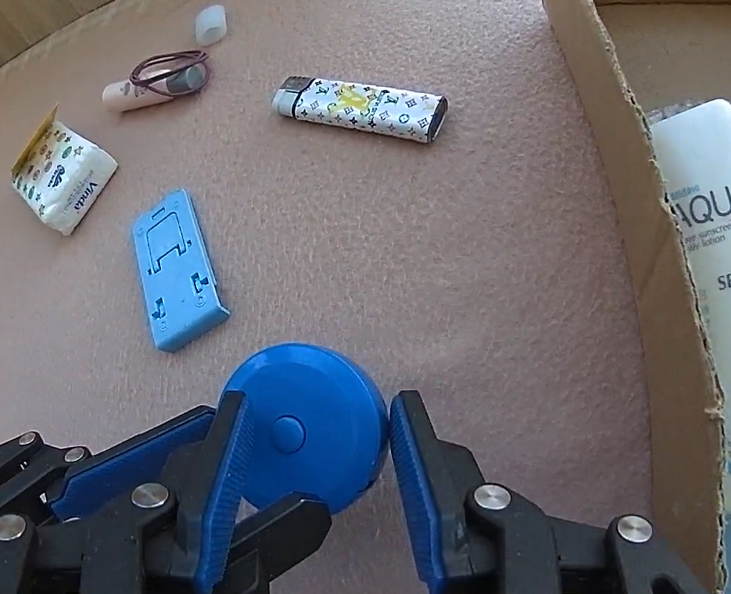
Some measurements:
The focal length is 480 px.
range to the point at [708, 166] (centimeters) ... 11.0
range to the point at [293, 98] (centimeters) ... 21.3
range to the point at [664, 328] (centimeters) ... 11.5
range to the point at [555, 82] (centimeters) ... 18.6
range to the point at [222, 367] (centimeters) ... 19.2
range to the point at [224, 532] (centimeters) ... 7.9
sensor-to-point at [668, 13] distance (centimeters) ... 17.2
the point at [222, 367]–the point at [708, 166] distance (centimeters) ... 19.1
